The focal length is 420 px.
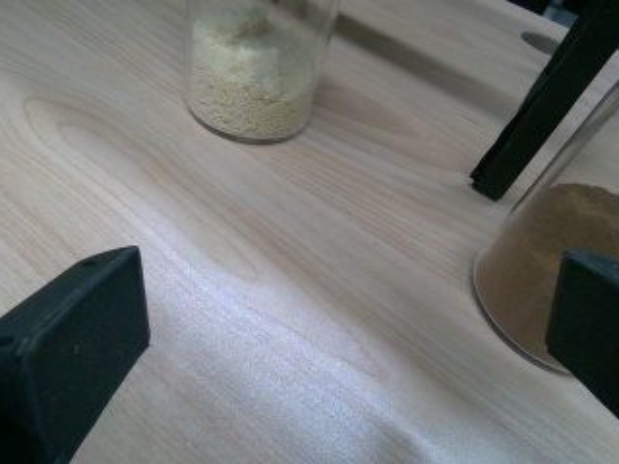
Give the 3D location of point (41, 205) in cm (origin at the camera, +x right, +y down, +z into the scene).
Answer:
(-8.9, -0.9, 13.7)

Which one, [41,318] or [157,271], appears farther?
[157,271]

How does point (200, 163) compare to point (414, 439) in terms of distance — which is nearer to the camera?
point (414, 439)

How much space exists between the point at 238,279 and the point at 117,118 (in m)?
0.094

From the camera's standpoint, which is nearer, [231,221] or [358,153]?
[231,221]

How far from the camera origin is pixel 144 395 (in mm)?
106

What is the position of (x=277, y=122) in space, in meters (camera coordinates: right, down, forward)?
(-0.014, -0.046, 0.178)

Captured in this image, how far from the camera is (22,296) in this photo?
11.5 centimetres

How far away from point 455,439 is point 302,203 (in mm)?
95

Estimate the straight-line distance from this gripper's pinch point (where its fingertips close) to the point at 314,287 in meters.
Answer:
0.031

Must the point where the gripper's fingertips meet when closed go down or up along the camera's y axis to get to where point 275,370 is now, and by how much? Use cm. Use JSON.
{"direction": "down", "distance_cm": 3.1}

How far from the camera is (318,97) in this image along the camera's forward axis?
223 mm

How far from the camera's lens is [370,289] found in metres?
0.145

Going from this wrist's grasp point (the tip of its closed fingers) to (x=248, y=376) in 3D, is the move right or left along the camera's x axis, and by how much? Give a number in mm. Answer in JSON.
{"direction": "left", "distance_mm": 25}

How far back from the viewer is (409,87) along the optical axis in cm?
25.3

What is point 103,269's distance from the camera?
75mm

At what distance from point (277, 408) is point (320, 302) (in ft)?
0.122

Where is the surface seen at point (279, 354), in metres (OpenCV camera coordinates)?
(-0.009, 0.036, 0.122)

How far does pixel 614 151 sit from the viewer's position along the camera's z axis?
105 mm

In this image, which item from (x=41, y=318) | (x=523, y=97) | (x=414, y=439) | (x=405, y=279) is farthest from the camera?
(x=523, y=97)

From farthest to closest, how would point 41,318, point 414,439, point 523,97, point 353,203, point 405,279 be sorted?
point 523,97, point 353,203, point 405,279, point 414,439, point 41,318

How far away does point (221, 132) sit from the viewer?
0.184 meters

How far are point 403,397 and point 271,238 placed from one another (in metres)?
0.068

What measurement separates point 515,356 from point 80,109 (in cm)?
19.2

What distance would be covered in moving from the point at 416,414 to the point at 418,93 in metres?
0.192

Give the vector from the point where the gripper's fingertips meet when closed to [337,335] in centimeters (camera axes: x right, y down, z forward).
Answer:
(0.0, 2.4, 1.8)

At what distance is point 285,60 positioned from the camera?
16.1 centimetres
